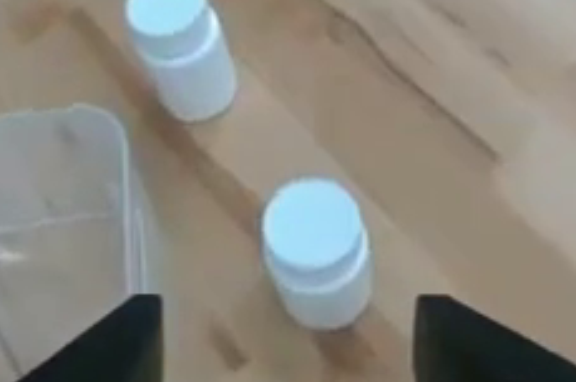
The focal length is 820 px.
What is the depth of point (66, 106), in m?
0.439
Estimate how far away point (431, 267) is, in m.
0.374
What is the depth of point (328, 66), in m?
0.423
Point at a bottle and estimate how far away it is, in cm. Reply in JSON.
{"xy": [174, 28], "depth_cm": 35.6}
